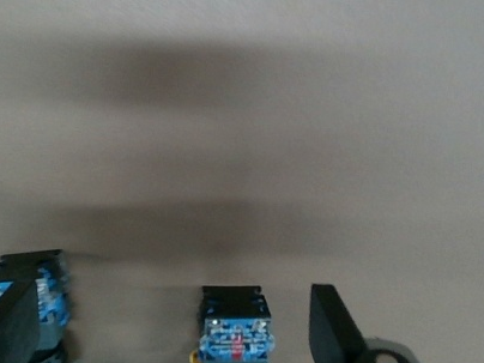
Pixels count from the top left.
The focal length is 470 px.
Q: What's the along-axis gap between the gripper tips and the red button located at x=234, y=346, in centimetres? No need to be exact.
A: ~6 centimetres
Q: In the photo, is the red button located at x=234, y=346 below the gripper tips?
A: Yes
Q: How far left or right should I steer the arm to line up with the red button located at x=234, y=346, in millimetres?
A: Right: 24 millimetres
